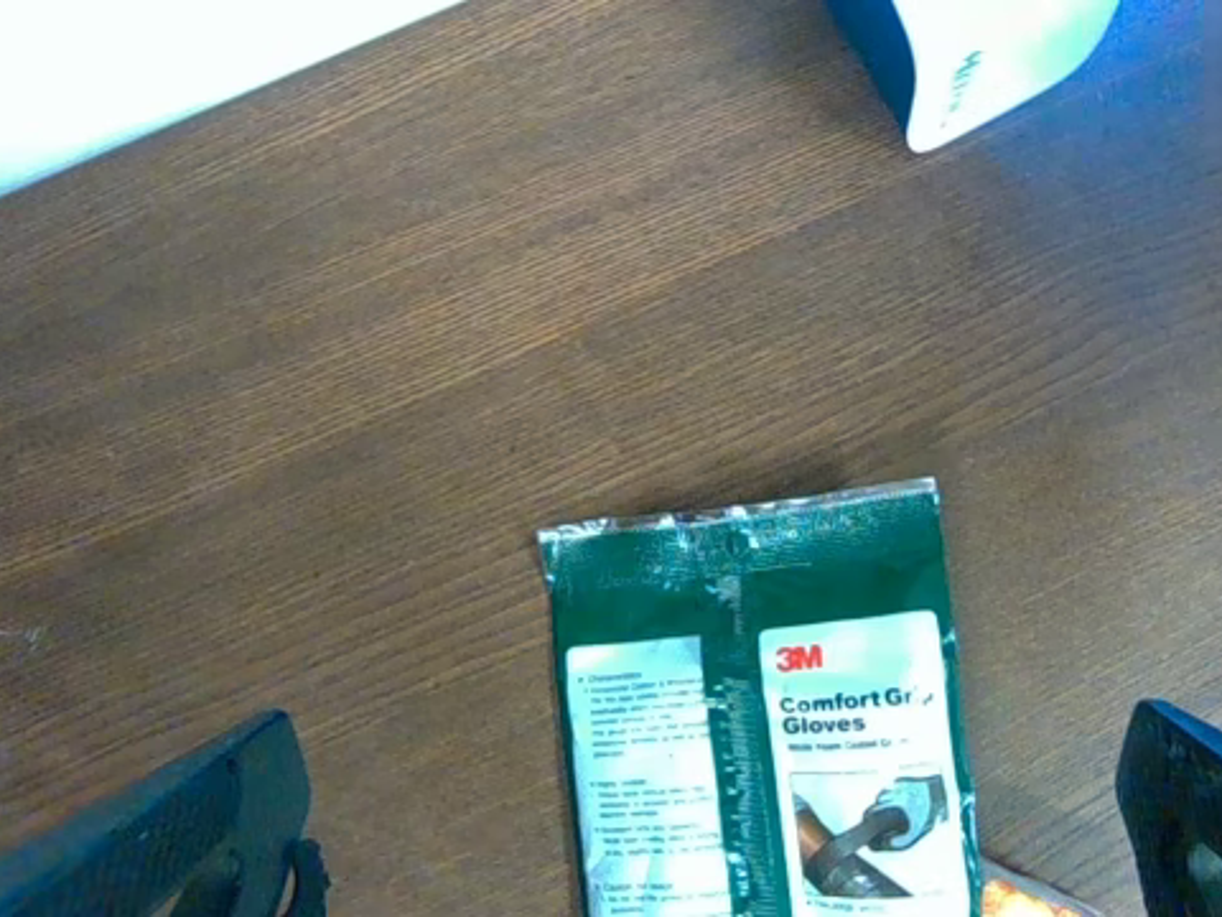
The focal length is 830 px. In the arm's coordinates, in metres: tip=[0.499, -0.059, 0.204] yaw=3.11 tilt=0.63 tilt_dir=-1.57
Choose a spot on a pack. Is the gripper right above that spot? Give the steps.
Pack: at (767, 701)
Spot straight below the gripper: (725, 655)
Offset right in the picture: about 0.014 m
Offset up in the picture: about -0.016 m
Picture right, in the arm's axes = (cos(yaw), sin(yaw)) = (cos(3.11), sin(3.11)) = (-1.000, 0.032)
Picture up, in the arm's axes = (-sin(yaw), cos(yaw)) = (-0.032, -1.000)
Move = offset right * picture right + offset up * picture up = 0.014 * (-1.000, 0.032) + (-0.016) * (-0.032, -1.000) = (-0.013, 0.016) m
New position = tip + move = (0.499, -0.059) + (-0.013, 0.016) = (0.486, -0.043) m
Distance to move = sqrt((-0.013)^2 + 0.016^2) = 0.021 m
Lined up (within 0.02 m)? 0.021 >= 0.02, so no
